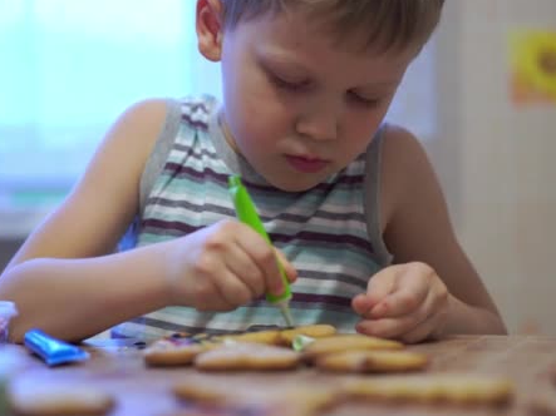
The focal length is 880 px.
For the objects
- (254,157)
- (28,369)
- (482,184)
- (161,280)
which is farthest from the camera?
(482,184)

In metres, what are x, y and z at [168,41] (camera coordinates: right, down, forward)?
(-0.25, -0.38, 1.99)

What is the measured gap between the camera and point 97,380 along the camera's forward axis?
66 cm

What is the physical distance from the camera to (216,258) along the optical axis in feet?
2.63

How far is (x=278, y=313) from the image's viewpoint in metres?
1.11

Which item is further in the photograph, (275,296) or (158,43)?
(158,43)

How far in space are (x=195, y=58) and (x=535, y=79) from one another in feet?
2.46

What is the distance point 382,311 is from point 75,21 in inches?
51.9

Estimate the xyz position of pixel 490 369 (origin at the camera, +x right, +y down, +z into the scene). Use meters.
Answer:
(0.17, 0.13, 0.71)

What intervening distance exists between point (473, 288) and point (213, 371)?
2.19 ft

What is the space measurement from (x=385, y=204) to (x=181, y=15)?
95 cm

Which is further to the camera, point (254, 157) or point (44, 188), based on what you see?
point (44, 188)

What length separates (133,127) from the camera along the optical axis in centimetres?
118

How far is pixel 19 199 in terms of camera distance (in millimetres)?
1962

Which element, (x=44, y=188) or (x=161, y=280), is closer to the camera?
(x=161, y=280)

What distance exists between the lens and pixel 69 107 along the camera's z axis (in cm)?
195

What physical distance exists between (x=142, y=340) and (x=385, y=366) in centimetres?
45

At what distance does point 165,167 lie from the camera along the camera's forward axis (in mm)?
1177

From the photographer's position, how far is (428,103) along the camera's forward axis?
6.32ft

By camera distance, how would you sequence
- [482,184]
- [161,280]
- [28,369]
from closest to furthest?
[28,369] < [161,280] < [482,184]

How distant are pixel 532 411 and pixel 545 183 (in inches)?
58.7

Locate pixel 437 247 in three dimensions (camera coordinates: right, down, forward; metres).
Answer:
(0.22, 0.06, 1.24)

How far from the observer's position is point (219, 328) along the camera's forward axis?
1091mm
